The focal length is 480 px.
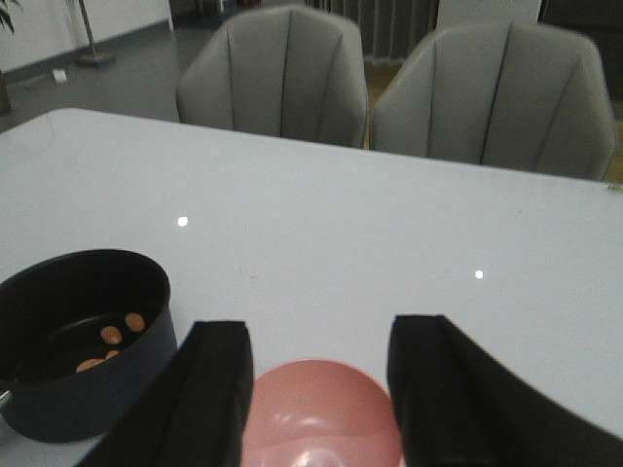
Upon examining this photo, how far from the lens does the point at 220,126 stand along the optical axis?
1230mm

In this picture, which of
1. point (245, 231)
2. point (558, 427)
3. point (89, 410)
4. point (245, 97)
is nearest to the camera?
point (558, 427)

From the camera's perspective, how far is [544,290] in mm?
569

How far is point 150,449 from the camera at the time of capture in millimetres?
70

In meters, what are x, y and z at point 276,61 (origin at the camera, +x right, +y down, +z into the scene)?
(-0.079, -0.401, 1.199)

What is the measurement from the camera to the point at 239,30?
1.18 meters

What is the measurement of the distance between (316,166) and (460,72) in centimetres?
44.5

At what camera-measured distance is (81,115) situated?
107.0 cm

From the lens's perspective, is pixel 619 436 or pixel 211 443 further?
pixel 619 436

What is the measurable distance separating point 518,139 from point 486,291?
1.948 ft

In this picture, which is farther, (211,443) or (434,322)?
(434,322)

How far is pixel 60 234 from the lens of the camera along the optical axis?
683 mm

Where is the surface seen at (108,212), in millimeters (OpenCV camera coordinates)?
(-304, -15, 731)

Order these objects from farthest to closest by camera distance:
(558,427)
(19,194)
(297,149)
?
1. (297,149)
2. (19,194)
3. (558,427)

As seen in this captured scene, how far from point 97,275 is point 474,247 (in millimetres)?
464

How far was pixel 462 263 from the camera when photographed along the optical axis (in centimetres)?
61.4

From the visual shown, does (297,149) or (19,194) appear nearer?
(19,194)

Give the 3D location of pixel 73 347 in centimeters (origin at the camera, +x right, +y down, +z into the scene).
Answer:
(-24.1, 12.8, 49.5)

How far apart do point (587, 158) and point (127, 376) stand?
2.940 feet

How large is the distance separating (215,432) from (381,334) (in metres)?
0.46

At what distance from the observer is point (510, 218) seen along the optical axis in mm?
699

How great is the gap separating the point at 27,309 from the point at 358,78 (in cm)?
82.6

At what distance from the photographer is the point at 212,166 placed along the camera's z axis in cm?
85.2
